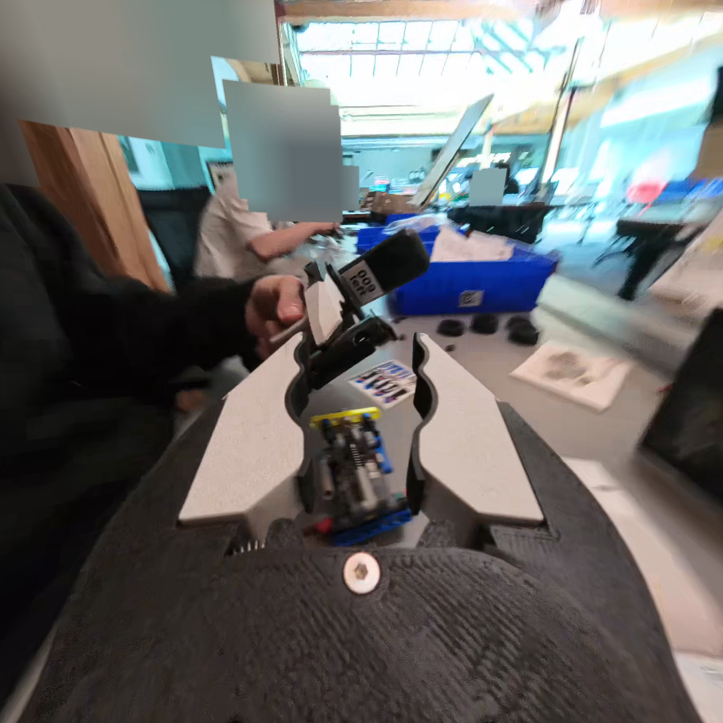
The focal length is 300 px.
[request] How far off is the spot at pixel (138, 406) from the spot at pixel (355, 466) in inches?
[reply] Roughly 10.3 inches
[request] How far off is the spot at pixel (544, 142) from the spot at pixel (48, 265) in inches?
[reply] Roughly 247.2 inches
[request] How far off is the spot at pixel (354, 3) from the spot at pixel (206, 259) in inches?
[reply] Roughly 192.2 inches
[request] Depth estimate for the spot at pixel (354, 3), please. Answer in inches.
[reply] Roughly 150.8 inches
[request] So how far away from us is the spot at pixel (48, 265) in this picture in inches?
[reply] Roughly 11.2 inches
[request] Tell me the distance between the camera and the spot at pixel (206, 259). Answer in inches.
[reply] Roughly 49.0 inches
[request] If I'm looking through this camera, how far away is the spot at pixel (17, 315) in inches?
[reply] Roughly 9.0 inches
